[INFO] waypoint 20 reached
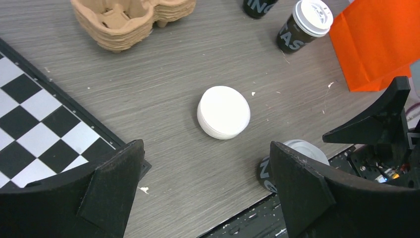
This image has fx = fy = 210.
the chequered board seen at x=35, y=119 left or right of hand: left
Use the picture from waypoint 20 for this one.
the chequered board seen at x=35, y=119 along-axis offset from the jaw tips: 108 millimeters
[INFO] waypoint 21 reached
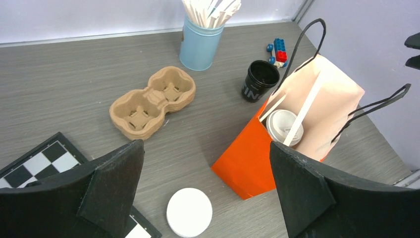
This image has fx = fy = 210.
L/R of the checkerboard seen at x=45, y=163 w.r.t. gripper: left
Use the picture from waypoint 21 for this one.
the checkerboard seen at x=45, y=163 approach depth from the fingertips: 126 millimeters
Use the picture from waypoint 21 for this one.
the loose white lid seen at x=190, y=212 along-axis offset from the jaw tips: 51 millimeters
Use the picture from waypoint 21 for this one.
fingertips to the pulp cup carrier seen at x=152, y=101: 377 millimeters
